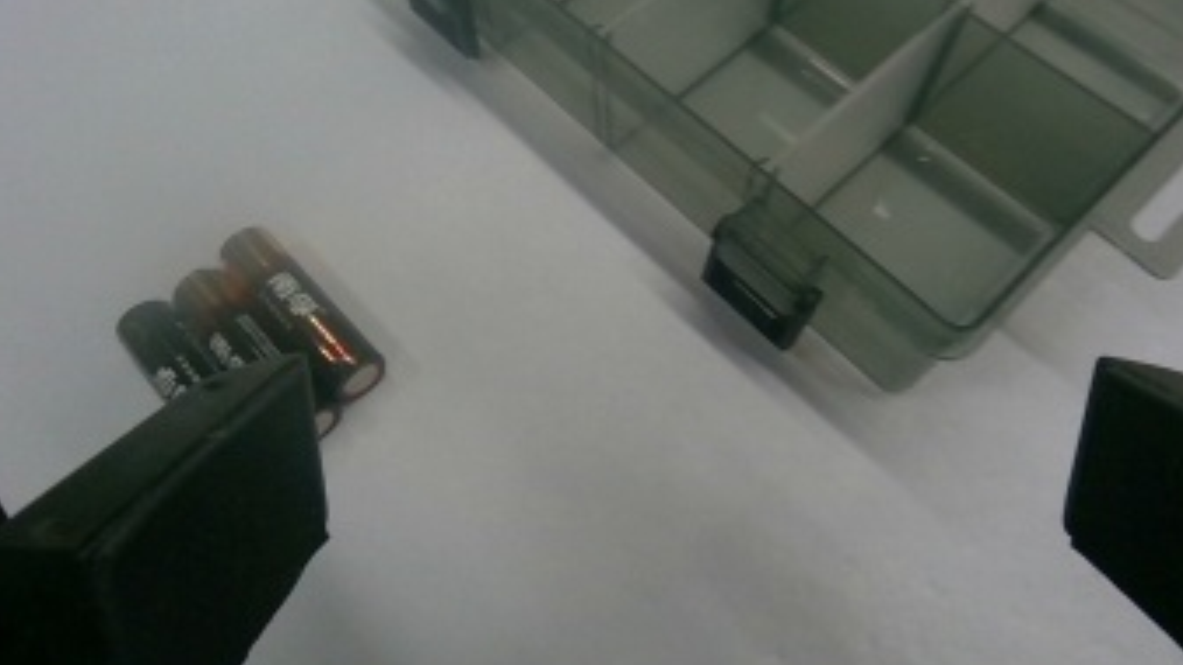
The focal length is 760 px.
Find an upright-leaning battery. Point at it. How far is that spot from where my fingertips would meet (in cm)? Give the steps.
Where the fingertips would meet: pixel (678, 390), depth ≈ 11.2 cm
Upright-leaning battery: pixel (323, 337), depth ≈ 17.2 cm
Forward = object depth − fingertip depth = 17.2 − 11.2 = 6.0 cm
Right of the fingertips ≈ -7.6 cm
Down from the fingertips ≈ -0.8 cm
Total distance = √(forward² + right² + down²) = √(6.0² + (-7.6)² + (-0.8)²) = 9.7 cm
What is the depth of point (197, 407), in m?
0.076
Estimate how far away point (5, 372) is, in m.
0.186
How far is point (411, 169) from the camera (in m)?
0.205
